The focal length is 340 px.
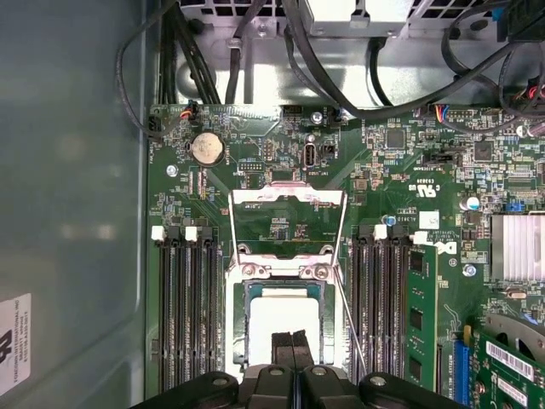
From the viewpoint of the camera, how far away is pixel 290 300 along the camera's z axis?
21.1 cm

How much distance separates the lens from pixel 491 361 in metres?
0.186

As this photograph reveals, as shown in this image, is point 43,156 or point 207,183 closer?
point 43,156

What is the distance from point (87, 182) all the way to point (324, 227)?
0.139 meters

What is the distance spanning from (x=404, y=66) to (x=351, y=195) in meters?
0.101

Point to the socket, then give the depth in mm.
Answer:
(328, 317), 216 mm

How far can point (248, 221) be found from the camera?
0.221m

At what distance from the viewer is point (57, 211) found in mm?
134

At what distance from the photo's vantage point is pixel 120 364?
0.191 meters

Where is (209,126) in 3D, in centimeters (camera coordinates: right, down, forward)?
(-4.1, -5.4, 22.2)

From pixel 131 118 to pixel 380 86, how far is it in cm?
15.8

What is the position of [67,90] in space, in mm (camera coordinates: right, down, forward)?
(-85, -49, 139)

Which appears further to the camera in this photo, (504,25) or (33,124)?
(504,25)

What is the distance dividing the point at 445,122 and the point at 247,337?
0.181 m

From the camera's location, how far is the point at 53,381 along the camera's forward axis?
5.18 inches

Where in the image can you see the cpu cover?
[288, 198]

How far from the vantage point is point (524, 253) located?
20.6 cm

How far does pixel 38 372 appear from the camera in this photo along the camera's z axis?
0.404 feet

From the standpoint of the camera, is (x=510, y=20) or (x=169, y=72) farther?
(x=169, y=72)
